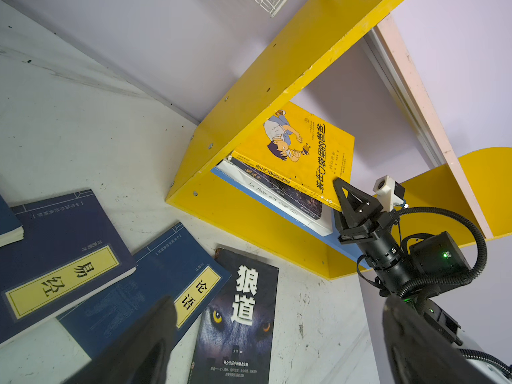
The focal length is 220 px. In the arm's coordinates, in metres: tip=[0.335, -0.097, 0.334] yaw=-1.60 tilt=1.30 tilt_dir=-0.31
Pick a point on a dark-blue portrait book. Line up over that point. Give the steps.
Dark-blue portrait book: pixel (178, 271)
Going straight down, the gripper lands at: (84, 364)
Offset right in the image ≈ 0.069 m
Offset up in the image ≈ 0.114 m
Image right, in the arm's axes = (cos(yaw), sin(yaw)) = (cos(-1.60), sin(-1.60)) = (-0.029, -1.000)
Image up, in the arm's axes = (-sin(yaw), cos(yaw)) = (1.000, -0.029)
Move = offset right × image right + offset up × image up = 0.069 × (-0.029, -1.000) + 0.114 × (1.000, -0.029) = (0.112, -0.072) m
New position = tip + move = (0.335, -0.097) + (0.112, -0.072) = (0.447, -0.169) m
Distance to move = √(0.112² + (-0.072)²) = 0.133 m
Lined up before the move (within 0.02 m)? 0.133 ≥ 0.02, so no
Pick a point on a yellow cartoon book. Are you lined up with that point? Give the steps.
Yellow cartoon book: pixel (298, 149)
Going straight down, the gripper lands at: (84, 364)
Offset right in the image ≈ 0.130 m
Offset up in the image ≈ 0.269 m
Image right, in the arm's axes = (cos(yaw), sin(yaw)) = (cos(-1.60), sin(-1.60)) = (-0.029, -1.000)
Image up, in the arm's axes = (-sin(yaw), cos(yaw)) = (1.000, -0.029)
Move = offset right × image right + offset up × image up = 0.130 × (-0.029, -1.000) + 0.269 × (1.000, -0.029) = (0.265, -0.138) m
New position = tip + move = (0.335, -0.097) + (0.265, -0.138) = (0.600, -0.235) m
Distance to move = √(0.265² + (-0.138)²) = 0.299 m
Lined up (within 0.02 m)? 0.299 ≥ 0.02, so no
